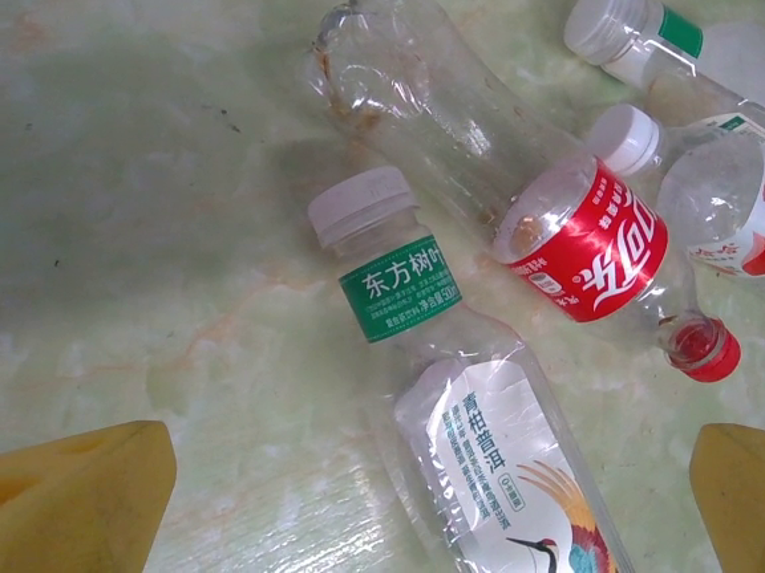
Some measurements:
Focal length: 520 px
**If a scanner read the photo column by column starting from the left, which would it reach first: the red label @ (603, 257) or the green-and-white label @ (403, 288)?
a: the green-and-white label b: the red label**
a

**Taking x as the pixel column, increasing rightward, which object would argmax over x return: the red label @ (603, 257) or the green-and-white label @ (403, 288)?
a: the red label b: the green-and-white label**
a

